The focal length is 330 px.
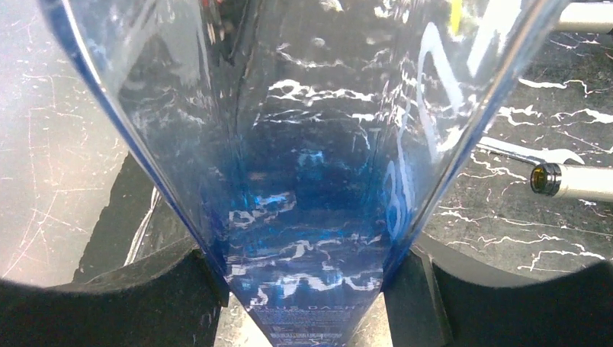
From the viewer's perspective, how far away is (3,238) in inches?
13.96

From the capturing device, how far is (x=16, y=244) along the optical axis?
350 millimetres

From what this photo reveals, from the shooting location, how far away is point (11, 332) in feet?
0.130

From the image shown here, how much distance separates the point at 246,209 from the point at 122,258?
31.0cm

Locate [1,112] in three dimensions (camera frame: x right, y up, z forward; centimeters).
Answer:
(-39.1, 7.8, 42.7)

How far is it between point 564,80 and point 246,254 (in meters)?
0.418

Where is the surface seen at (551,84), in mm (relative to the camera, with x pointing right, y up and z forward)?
(269, 98, 355)

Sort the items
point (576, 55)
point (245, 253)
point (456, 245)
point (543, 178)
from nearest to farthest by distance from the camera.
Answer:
point (245, 253)
point (543, 178)
point (456, 245)
point (576, 55)

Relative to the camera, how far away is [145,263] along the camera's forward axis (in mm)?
86

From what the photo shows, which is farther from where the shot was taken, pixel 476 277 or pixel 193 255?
pixel 193 255

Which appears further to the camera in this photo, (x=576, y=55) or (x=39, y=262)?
(x=576, y=55)

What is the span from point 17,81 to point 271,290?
1.739 feet

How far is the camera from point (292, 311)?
12.3 centimetres

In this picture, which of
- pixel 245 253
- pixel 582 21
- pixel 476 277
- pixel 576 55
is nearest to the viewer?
pixel 476 277

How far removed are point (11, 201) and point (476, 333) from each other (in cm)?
47.7

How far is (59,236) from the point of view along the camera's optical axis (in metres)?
0.348

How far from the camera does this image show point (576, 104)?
0.342 m

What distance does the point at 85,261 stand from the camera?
1.093 ft

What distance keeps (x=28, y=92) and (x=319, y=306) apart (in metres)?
0.510

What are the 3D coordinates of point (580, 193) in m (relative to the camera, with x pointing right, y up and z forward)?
(0.220, -0.016, 0.258)

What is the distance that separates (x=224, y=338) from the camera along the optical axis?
0.966 ft

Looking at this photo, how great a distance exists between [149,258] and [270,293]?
1.65 inches

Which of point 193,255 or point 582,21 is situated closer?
point 193,255
